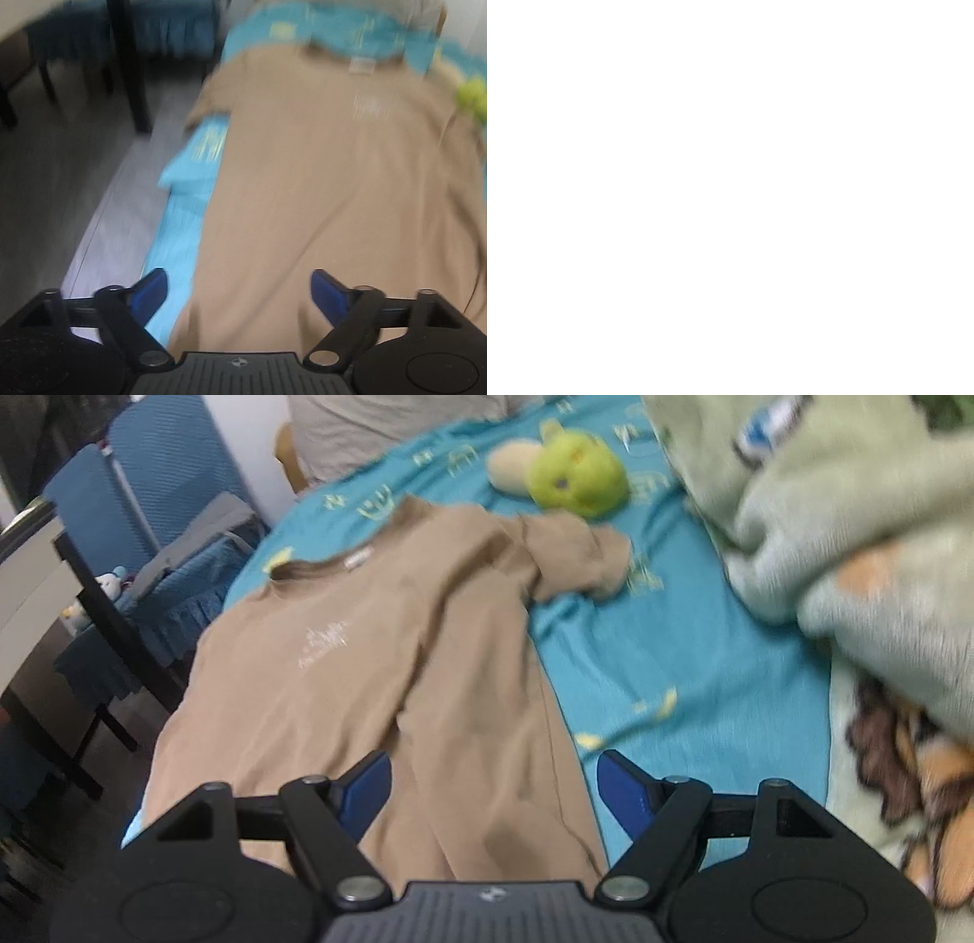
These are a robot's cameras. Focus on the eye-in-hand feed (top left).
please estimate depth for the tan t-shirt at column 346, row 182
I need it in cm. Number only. 35.2
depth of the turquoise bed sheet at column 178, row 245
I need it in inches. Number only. 12.2
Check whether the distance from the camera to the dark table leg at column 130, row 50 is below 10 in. No
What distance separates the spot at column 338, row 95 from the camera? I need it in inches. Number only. 18.1
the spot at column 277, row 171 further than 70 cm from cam No
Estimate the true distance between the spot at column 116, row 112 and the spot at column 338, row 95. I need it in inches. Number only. 35.2
